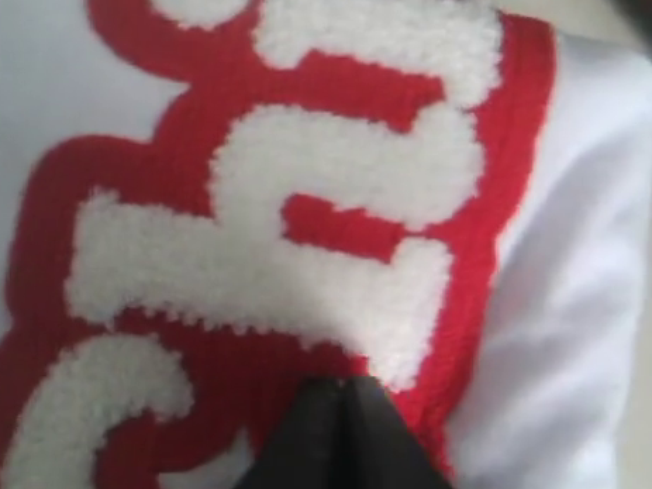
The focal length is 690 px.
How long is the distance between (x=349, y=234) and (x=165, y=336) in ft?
0.117

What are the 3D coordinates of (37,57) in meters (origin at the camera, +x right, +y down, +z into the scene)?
(-0.050, -0.033, 0.123)

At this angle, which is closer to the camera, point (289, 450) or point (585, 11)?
point (289, 450)

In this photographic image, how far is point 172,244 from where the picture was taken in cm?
11.8

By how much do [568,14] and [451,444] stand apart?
11.7cm

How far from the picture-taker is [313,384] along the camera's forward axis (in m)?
0.113

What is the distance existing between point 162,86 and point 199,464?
0.213ft

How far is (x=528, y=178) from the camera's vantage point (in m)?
0.128

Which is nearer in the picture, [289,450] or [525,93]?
[289,450]

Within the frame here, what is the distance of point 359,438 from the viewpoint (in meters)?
0.094

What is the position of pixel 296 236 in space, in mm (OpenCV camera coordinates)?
(-5, -1, 119)

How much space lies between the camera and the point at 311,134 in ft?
0.402

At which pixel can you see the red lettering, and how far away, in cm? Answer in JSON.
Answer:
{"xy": [347, 228], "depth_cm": 12.0}

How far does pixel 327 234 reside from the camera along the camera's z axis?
0.393 ft

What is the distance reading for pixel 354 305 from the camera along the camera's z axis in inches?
4.67

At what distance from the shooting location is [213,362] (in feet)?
0.384

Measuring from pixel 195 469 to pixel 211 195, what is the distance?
0.150 feet

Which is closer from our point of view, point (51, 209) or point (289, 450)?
point (289, 450)
